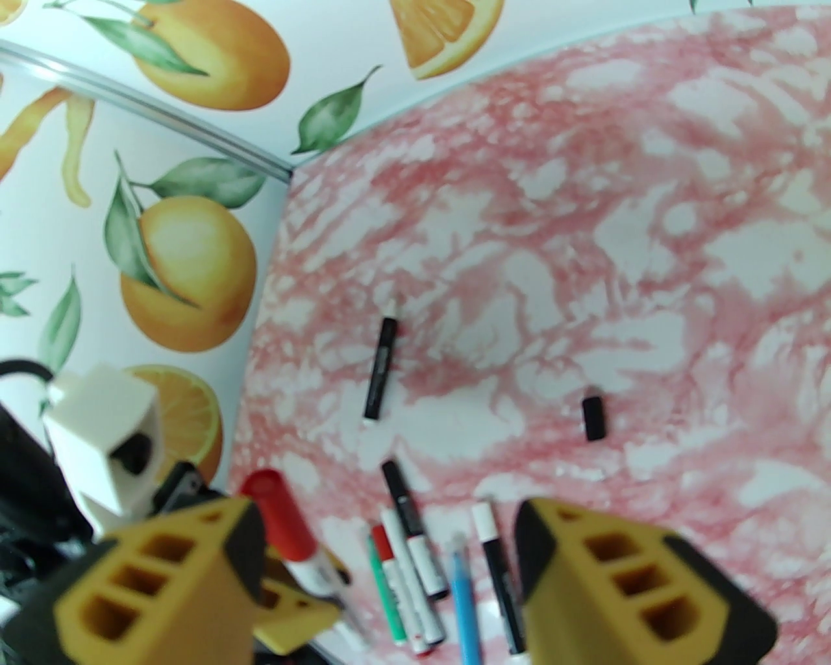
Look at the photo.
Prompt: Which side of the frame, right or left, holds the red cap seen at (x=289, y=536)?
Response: left

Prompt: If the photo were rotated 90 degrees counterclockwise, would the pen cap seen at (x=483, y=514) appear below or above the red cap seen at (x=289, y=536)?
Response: above

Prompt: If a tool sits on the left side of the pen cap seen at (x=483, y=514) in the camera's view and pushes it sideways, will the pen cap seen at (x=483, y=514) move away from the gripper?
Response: yes

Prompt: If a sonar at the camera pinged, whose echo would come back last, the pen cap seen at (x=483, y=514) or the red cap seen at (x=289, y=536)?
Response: the pen cap

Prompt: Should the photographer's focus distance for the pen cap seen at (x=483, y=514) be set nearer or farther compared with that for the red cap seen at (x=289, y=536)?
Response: farther

